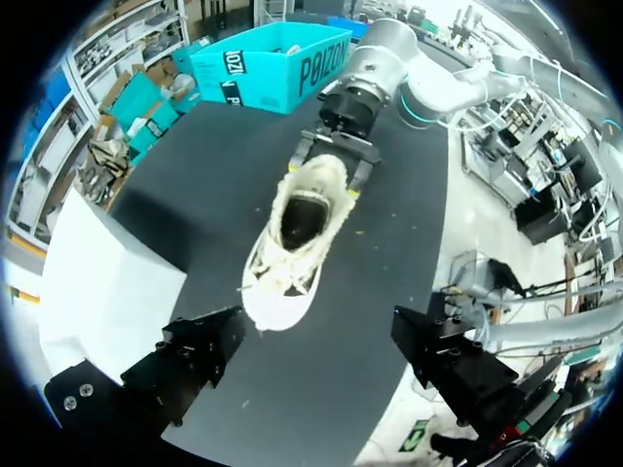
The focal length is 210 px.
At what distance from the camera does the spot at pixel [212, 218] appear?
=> 30.1cm
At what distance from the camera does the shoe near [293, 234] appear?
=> 24.2cm
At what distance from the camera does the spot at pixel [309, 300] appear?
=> 25.7cm
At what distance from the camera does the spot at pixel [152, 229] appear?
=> 27.9cm
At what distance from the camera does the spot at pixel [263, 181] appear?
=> 33.2cm
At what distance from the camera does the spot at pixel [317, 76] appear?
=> 40.1cm
